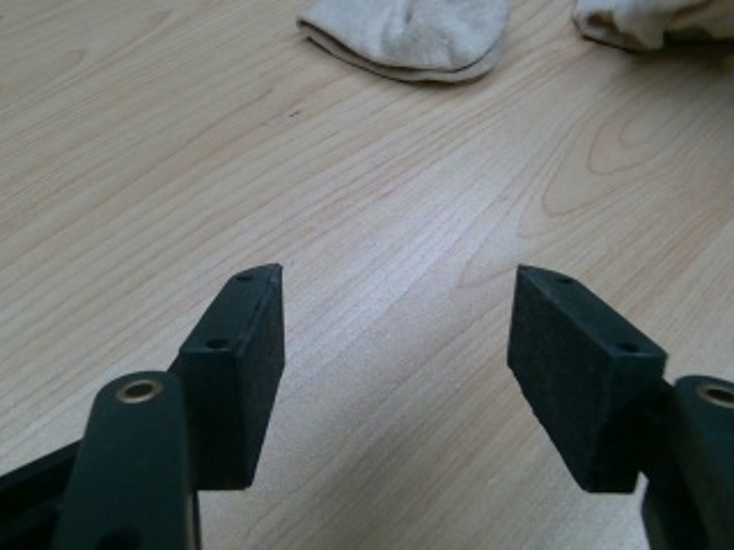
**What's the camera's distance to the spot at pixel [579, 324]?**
In camera coordinates, the spot at pixel [579, 324] has a depth of 7.8 centimetres.

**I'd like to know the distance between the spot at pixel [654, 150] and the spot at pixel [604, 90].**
A string stretched from the spot at pixel [654, 150] to the spot at pixel [604, 90] would measure 3.9 centimetres.

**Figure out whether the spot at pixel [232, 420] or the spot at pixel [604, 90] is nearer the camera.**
Weighing the spot at pixel [604, 90] against the spot at pixel [232, 420] for camera distance, the nearer is the spot at pixel [232, 420].

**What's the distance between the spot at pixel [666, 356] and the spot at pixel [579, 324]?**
The straight-line distance between the spot at pixel [666, 356] and the spot at pixel [579, 324] is 1.3 centimetres.

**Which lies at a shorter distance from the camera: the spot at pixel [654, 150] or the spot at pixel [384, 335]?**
When the spot at pixel [654, 150] and the spot at pixel [384, 335] are compared by distance to the camera, the closer is the spot at pixel [384, 335].

